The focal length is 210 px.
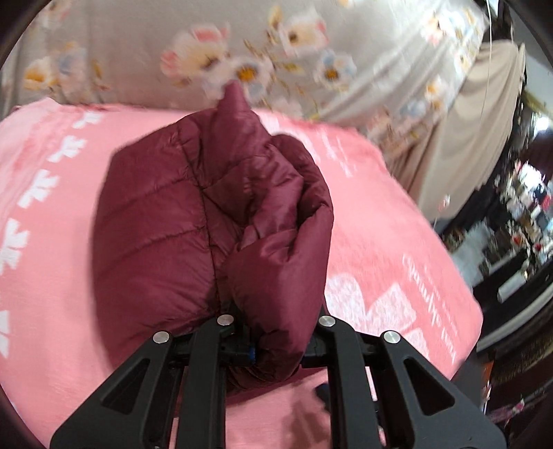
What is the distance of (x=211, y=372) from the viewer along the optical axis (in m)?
0.048

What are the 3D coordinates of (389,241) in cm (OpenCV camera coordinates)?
(26.3, 4.1, 44.4)

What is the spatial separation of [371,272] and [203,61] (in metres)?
0.654

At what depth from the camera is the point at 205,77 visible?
0.480 metres

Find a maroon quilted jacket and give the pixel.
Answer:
[166, 221]

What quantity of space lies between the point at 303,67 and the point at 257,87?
16.9 centimetres

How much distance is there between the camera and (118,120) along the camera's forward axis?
1.383 ft

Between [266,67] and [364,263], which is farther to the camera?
[266,67]

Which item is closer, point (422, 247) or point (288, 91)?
point (422, 247)

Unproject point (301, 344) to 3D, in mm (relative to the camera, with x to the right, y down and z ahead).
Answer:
(9, 42, 64)

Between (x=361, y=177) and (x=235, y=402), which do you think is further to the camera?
(x=361, y=177)

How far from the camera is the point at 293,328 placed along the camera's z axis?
66mm

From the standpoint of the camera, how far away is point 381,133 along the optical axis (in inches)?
31.76

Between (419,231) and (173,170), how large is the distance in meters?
0.656

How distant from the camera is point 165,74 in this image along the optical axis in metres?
0.421

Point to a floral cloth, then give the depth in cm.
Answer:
[242,52], 44.6 cm

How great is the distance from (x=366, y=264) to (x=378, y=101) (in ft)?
2.305

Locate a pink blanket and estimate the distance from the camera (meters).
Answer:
(380, 242), 0.424 meters

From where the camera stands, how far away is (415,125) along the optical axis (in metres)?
0.702

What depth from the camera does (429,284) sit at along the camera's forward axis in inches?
15.33
